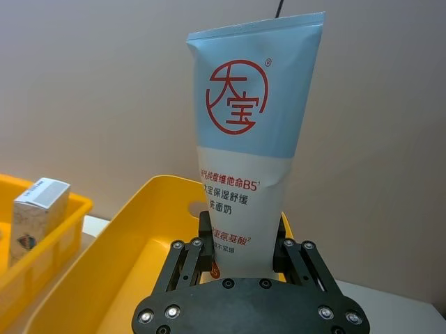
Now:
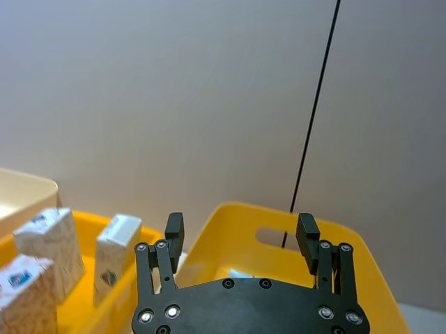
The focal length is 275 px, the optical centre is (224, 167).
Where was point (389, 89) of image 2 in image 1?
[320, 82]
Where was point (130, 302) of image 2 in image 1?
[50, 267]
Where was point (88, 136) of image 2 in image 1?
[13, 91]
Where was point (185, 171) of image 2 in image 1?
[122, 140]
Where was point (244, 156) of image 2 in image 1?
[183, 131]
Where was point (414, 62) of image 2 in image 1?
[342, 60]
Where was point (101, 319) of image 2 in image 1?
[12, 281]
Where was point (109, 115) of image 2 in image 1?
[40, 71]
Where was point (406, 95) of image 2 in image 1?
[333, 90]
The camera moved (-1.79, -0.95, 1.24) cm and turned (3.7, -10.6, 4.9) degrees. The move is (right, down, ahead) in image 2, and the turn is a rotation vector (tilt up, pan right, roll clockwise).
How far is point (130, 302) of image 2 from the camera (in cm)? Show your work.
Same point in image 1: (50, 267)
Lens distortion: small
Without the rotation = (50, 267) rotated by (-3.7, 10.6, -4.9) degrees = (120, 289)
Disparity in y = 289 − 302 = -13 px
Pixels from centre = 289 − 167 = 122 px
Depth = (focal length × move down − pixels from centre × move ahead) ÷ disparity = (275 × (-0.95) − 122 × 1.24) ÷ (-13) = (-261.25 − 151.28) ÷ (-13) = -412.53 ÷ (-13) = 31.7 cm
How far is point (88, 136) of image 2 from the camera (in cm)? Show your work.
Same point in image 1: (13, 91)
Lens distortion: small
Without the rotation = (13, 91) rotated by (-3.7, 10.6, -4.9) degrees = (82, 131)
Disparity in x = 82 − 88 = -6 px, too small to triangulate
Depth ≈ 44.9 cm
